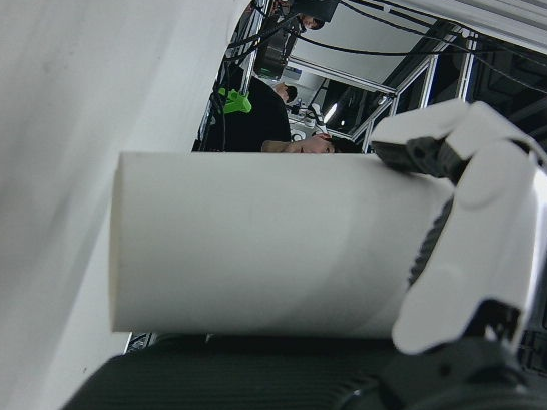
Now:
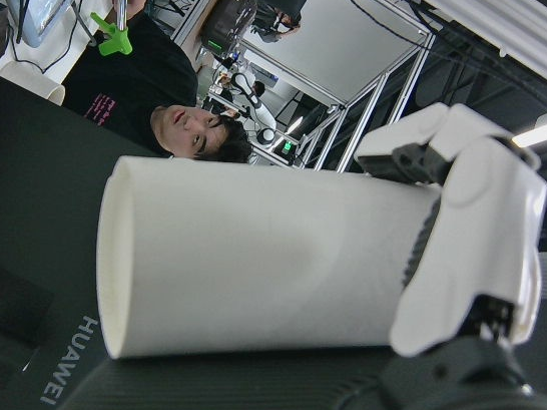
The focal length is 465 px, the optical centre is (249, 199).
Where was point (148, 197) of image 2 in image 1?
moved
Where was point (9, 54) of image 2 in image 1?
hidden
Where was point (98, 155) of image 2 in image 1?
hidden
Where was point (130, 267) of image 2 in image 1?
moved
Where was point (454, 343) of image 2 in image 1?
on the gripper
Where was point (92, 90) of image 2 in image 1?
hidden
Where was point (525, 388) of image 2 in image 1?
on the gripper
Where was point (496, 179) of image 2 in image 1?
moved
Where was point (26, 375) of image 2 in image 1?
out of view
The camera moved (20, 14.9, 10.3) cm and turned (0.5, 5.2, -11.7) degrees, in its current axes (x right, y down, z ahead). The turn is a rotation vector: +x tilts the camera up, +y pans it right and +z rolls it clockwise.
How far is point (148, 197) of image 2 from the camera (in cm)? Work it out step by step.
In image 1: it moved, so can't triangulate
Depth by eye ≈ 10.3 cm
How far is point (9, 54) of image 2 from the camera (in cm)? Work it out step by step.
In image 1: hidden, so can't triangulate
Depth by eye ≈ 80.7 cm
